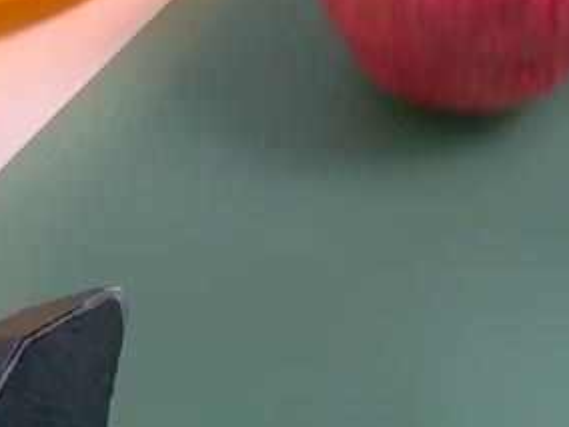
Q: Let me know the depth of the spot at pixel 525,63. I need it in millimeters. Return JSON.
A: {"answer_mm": 171}
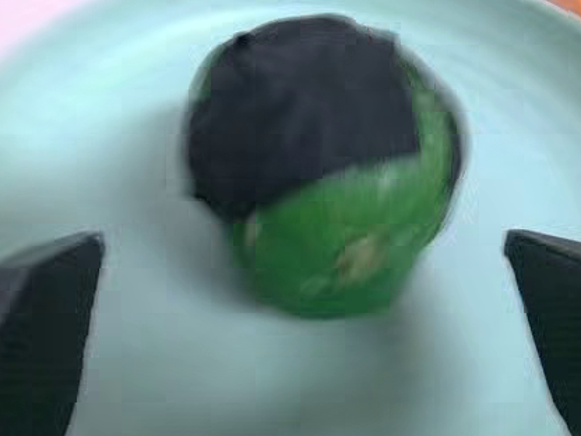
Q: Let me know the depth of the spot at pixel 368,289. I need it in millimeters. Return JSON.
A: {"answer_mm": 116}
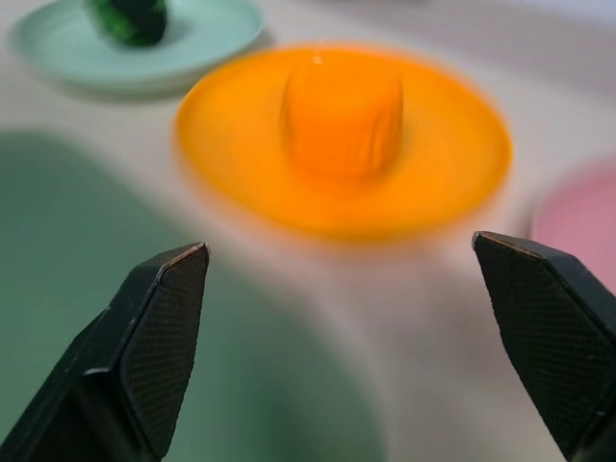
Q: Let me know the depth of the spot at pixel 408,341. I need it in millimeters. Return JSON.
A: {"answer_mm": 150}
